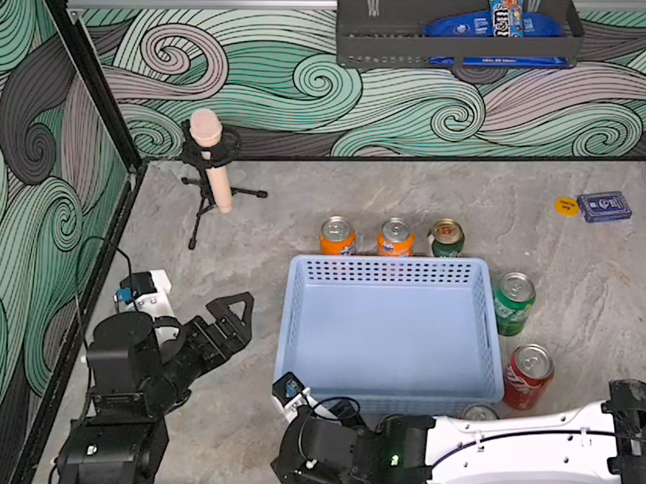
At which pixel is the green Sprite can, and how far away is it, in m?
(514, 298), 0.890 m
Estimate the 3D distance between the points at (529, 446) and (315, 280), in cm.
58.9
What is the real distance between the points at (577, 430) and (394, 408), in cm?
42.5
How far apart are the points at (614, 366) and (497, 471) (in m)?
0.533
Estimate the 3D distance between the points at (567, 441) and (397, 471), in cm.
17.1
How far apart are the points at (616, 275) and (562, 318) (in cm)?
14.9
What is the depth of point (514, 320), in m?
0.921
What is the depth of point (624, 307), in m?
1.009
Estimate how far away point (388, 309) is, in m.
1.006
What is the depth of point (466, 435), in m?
0.527
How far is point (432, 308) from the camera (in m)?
1.011
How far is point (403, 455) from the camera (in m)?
0.553
